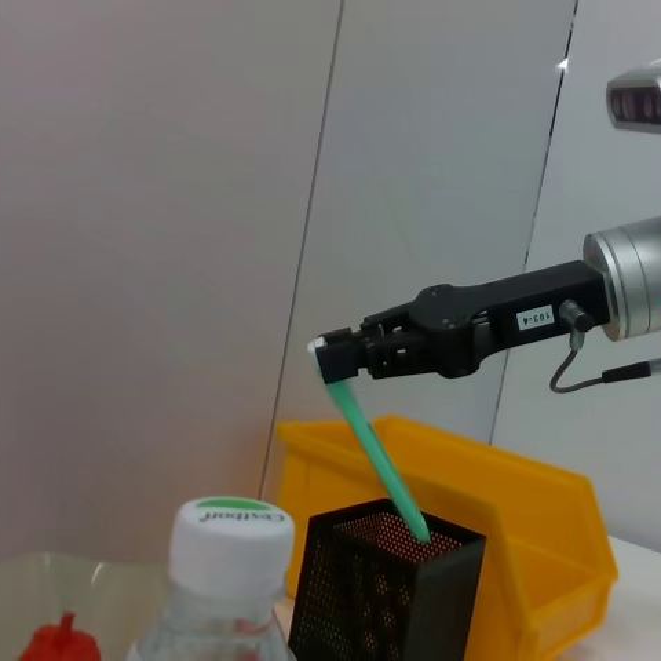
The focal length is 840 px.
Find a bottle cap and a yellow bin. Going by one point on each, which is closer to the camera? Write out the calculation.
Bottle cap: pixel (230, 543), depth ≈ 21.3 cm
Yellow bin: pixel (548, 574), depth ≈ 59.9 cm
Depths: 21.3 < 59.9
Closer: bottle cap
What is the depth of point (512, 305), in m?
0.42
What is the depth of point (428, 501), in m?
0.52
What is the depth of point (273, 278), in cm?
58.9
